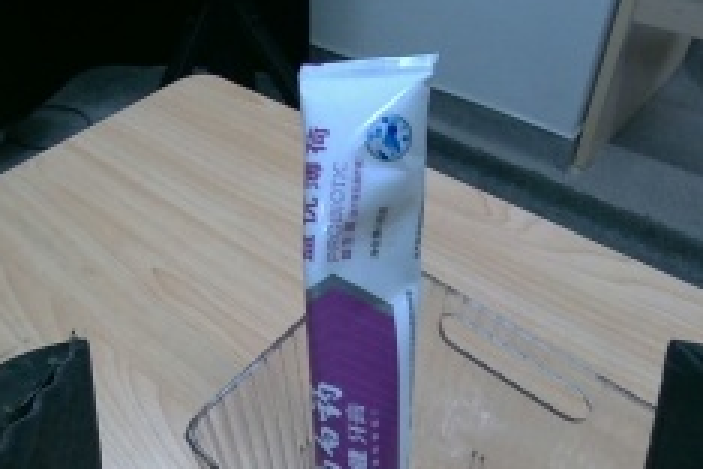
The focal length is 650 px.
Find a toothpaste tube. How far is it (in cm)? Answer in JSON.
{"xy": [365, 94], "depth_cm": 17.8}
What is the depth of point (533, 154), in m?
1.402
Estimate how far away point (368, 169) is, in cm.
18.0
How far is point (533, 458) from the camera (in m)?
0.216
